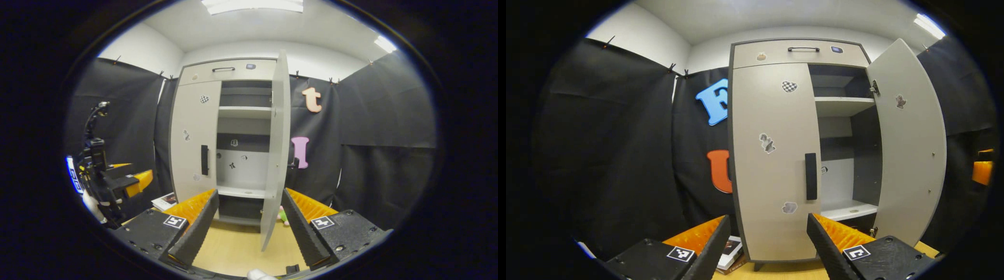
* **depth reading for the grey shoe cabinet near <802, 53>:** 44cm
* **camera-to-point at <818, 227> distance:** 11cm
* **the dark vertical handle near <811, 176> compared to the point at <721, 101>, nearer:** The dark vertical handle near <811, 176>
